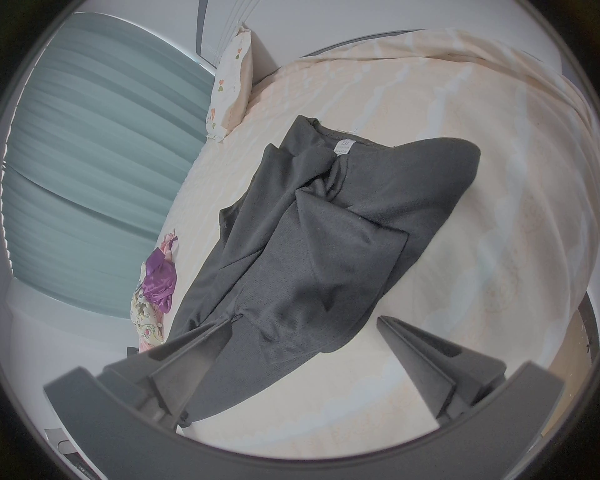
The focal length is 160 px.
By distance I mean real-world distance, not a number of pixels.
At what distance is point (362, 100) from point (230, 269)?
267 mm

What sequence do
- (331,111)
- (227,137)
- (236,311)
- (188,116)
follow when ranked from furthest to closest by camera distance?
(188,116) → (227,137) → (331,111) → (236,311)

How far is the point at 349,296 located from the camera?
0.094 meters

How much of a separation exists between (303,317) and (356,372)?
49 millimetres

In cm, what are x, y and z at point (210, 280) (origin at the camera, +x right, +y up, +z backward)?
(-13.0, -6.0, -21.7)

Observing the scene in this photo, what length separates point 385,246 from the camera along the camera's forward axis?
0.087m

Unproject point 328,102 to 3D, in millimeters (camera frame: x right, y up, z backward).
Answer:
(46, 209, -198)

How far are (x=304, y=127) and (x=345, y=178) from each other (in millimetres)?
106

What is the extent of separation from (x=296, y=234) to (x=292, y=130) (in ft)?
0.499

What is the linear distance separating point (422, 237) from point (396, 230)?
16 mm

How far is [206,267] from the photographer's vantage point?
0.788ft

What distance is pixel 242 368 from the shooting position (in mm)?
131

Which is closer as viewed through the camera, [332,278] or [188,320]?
[332,278]

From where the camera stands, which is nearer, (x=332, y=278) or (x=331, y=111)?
(x=332, y=278)

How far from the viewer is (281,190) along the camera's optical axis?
0.172 metres

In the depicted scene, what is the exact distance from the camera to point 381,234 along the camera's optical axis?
0.089 meters

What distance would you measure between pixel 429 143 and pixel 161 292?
58.1 centimetres

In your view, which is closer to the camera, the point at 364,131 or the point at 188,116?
the point at 364,131

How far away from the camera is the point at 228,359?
0.146 meters

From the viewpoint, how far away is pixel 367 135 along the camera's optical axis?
0.138 meters

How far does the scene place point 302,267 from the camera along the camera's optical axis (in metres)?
0.120

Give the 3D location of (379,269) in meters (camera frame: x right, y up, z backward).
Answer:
(0.048, -0.017, -0.088)

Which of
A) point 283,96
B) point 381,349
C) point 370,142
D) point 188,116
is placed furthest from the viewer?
point 188,116
